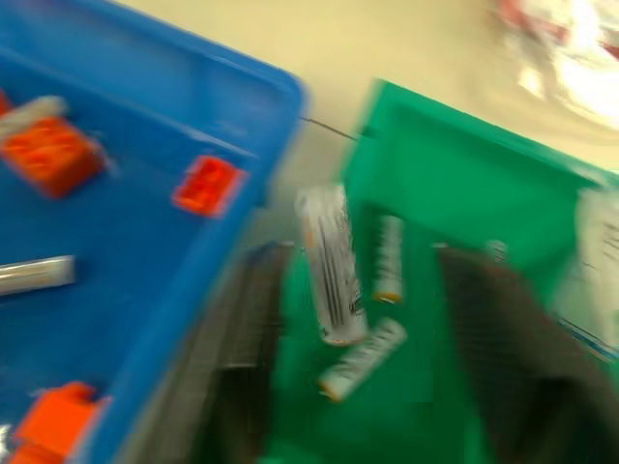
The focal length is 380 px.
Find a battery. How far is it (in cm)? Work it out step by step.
Pixel: (26, 275)
Opposite edges: (34, 260), (38, 288)
Size in pixels = √((38 - 34)² + (288 - 260)²) = 28 px
True size ≈ 1.3 cm
Depth = focal length · true size / size in pixels = 380 · 1.3 / 28 = 17.6 cm
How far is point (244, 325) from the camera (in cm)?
6.6
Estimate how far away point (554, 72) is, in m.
0.285
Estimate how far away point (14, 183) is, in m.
0.206
